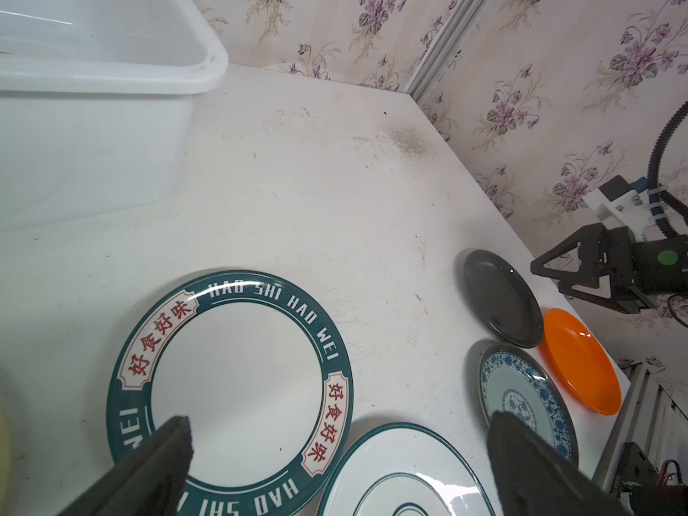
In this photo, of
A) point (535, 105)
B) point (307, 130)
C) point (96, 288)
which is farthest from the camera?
point (535, 105)

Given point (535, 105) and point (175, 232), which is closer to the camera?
point (175, 232)

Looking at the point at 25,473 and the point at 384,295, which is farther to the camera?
the point at 384,295

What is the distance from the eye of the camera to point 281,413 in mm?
249

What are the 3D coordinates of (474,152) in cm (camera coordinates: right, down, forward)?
(31.4, -23.9, 73.9)

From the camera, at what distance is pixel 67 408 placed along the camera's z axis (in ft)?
0.642

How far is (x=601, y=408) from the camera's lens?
1.436ft

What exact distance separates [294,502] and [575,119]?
28.86 inches

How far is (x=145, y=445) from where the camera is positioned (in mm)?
78

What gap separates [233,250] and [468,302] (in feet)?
1.065

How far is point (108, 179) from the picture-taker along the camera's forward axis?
0.762ft

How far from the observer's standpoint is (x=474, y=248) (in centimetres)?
52.2

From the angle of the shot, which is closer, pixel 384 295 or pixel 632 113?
pixel 384 295

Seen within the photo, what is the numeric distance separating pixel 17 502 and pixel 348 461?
19.8 centimetres

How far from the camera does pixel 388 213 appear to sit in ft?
1.511

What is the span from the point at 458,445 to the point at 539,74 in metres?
0.664

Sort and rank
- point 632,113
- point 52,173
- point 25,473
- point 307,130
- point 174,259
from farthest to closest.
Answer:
point 632,113 > point 307,130 > point 174,259 > point 52,173 > point 25,473

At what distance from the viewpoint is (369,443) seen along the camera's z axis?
25.7cm

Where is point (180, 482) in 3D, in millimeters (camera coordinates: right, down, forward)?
(-47, 61, 89)

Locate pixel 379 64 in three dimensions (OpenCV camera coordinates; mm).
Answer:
(80, -407, 687)

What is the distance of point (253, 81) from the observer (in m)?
0.475

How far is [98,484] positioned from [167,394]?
0.567 ft

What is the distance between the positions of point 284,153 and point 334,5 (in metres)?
0.312
